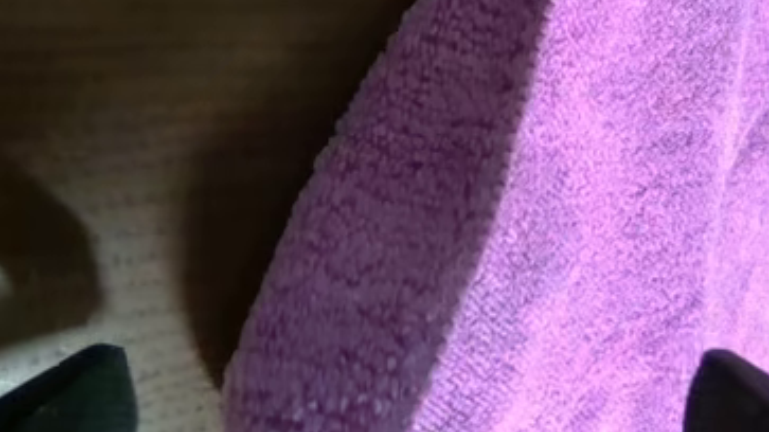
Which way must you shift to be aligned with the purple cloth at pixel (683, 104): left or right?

Right

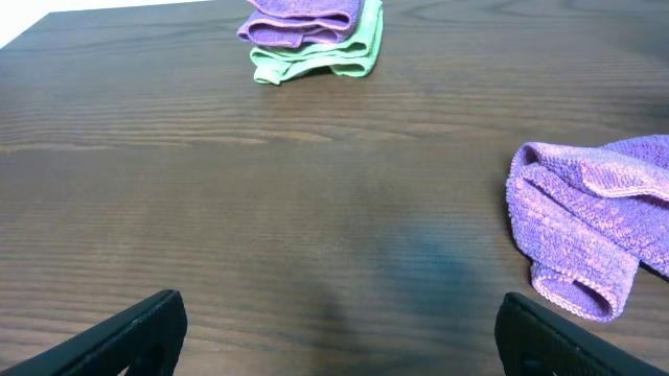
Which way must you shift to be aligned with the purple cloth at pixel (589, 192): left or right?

Right

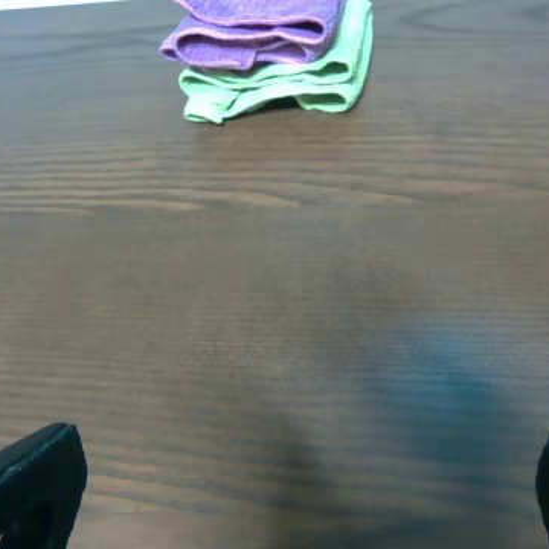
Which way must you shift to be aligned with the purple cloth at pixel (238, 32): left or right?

Left

